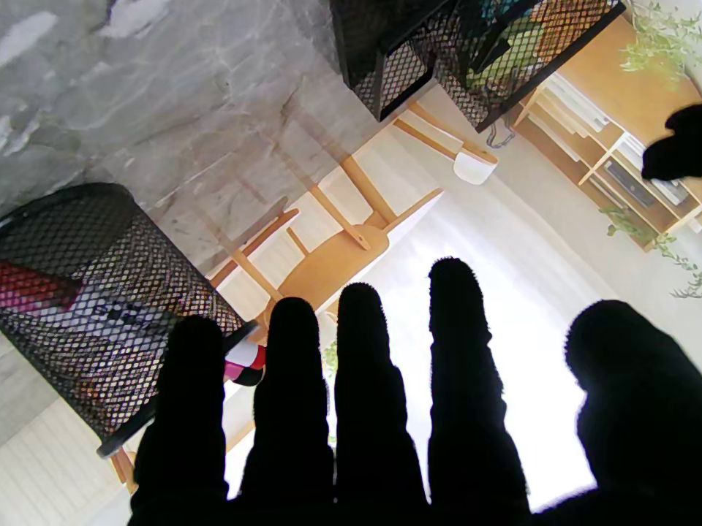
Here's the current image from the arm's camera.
Q1. If I'm looking through this camera, how far away is the surface at (163, 315)?
(1) 12.8 centimetres (2) 30.0 centimetres (3) 19.6 centimetres
A1. (3)

Q2. Taking the surface at (403, 79) as the closer one, how much farther is the surface at (523, 250)?
(1) 37.8 centimetres (2) 19.8 centimetres
A2. (2)

Q3. Work out how far the surface at (421, 94) is from the camera's viewpoint.
(1) 81.7 centimetres (2) 51.5 centimetres (3) 20.5 centimetres (4) 32.5 centimetres
A3. (2)

Q4. Please report the distance between the lens and the surface at (665, 209).
(1) 46.4 centimetres (2) 9.7 centimetres (3) 21.2 centimetres (4) 4.4 centimetres
A4. (1)

Q5. The surface at (120, 219) is how far from the camera?
(1) 83.6 centimetres (2) 20.2 centimetres (3) 41.1 centimetres
A5. (2)

Q6. From where this photo was taken, how far away is the surface at (522, 141)?
(1) 523.4 centimetres (2) 108.9 centimetres (3) 238.7 centimetres (4) 49.7 centimetres
A6. (4)

Q7. What's the 3D distance the surface at (403, 79) to the surface at (522, 141)?
(1) 30.0 centimetres (2) 121.0 centimetres (3) 60.3 centimetres
A7. (1)

